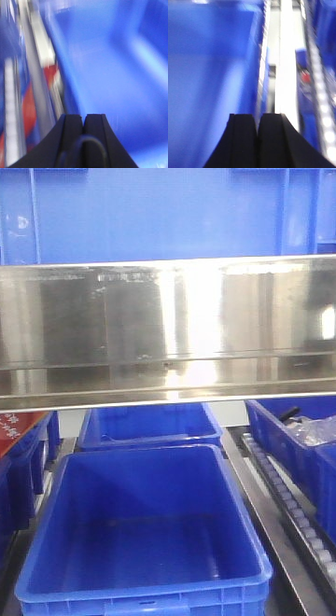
the white roller lane located at (286, 59) observed depth ... 0.662 m
distance camera to pixel (317, 42) ... 0.631 m
depth of pixel (183, 77) ... 0.527 m
pixel (262, 118) distance to camera ... 0.114 m
pixel (268, 159) camera depth ... 0.088 m
sensor-to-pixel (182, 97) distance ... 0.490 m
pixel (211, 118) distance from lens ... 0.458 m
depth reading for pixel (232, 11) ... 0.511 m
